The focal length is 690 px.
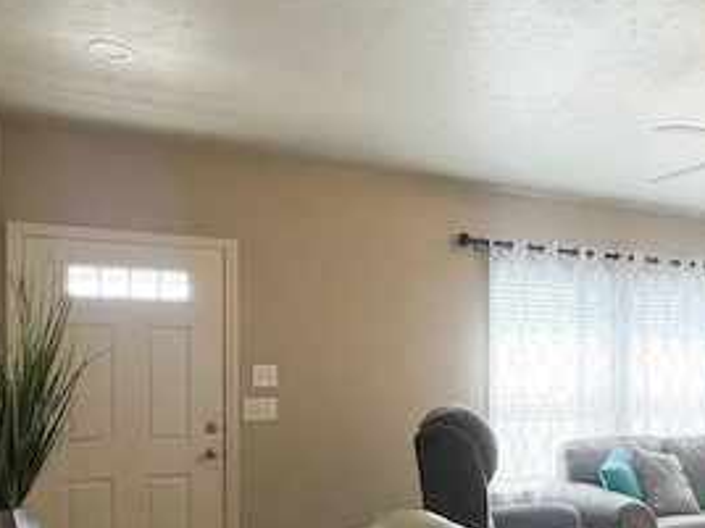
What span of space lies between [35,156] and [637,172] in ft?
10.4

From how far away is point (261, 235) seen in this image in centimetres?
415

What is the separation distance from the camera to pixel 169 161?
13.5ft

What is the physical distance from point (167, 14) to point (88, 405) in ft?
6.61

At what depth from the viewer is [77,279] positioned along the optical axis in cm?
392

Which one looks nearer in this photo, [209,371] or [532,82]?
[532,82]

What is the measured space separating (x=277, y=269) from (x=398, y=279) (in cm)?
69

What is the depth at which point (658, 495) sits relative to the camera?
3.72 metres

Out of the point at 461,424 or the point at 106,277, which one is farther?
the point at 106,277

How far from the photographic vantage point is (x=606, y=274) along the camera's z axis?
455 centimetres

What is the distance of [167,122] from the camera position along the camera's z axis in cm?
382

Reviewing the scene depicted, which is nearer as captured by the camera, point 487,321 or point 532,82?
point 532,82

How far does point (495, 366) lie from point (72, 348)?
228 cm

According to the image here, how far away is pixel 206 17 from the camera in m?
2.71

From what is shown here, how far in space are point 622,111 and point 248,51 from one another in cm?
161

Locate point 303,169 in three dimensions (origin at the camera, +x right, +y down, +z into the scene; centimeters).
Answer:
(-21, -51, 426)

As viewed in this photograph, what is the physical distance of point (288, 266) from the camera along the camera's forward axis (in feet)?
13.6

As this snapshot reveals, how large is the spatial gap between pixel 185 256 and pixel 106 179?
51 cm

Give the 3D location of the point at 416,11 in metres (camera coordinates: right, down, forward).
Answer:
(0.25, -0.83, 2.49)

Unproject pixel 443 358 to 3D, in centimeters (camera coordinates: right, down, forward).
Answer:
(58, 59, 426)

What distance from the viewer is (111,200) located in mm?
4026
